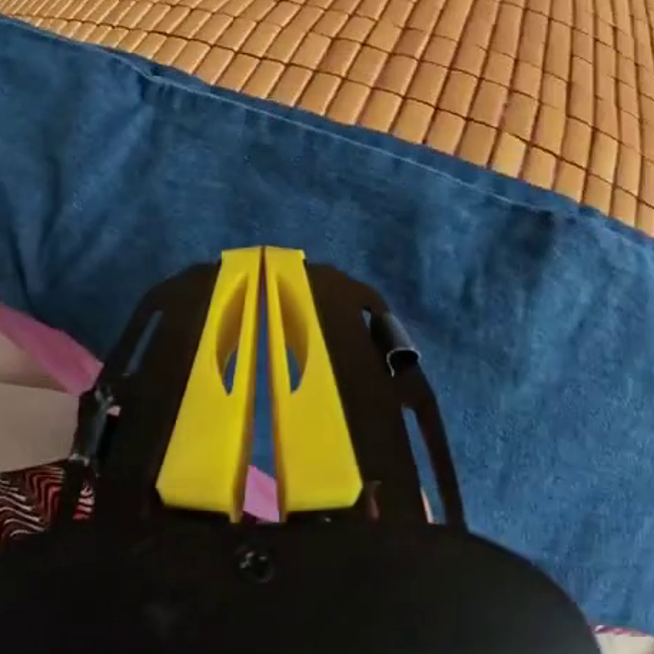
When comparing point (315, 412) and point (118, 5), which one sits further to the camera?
point (118, 5)

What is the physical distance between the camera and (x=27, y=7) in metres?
0.29

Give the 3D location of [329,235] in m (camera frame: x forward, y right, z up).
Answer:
(0.230, 0.002, 0.053)

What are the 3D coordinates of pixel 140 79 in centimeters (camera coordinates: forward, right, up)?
(24.8, -14.3, 19.1)

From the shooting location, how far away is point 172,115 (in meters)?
0.24

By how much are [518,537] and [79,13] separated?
60.7 centimetres

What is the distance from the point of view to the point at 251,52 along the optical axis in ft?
0.91

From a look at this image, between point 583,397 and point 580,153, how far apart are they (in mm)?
176

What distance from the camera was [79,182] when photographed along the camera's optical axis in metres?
0.24

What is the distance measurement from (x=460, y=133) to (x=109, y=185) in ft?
0.84

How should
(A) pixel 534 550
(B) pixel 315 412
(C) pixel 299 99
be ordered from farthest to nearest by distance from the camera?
(C) pixel 299 99 → (A) pixel 534 550 → (B) pixel 315 412

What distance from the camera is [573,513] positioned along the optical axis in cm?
21.7

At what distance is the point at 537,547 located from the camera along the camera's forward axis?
21.7cm

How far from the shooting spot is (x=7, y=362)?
0.46 metres

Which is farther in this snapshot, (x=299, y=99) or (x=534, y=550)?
(x=299, y=99)

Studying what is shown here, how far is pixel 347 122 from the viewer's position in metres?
0.26

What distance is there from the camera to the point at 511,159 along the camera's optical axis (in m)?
0.26

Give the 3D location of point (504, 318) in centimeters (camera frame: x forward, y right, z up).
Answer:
(21.9, 10.1, 0.2)

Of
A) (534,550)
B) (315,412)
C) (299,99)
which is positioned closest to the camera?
(315,412)

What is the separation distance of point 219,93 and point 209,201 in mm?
89

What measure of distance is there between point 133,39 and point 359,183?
274 mm

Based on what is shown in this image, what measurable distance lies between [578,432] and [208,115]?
1.046 ft
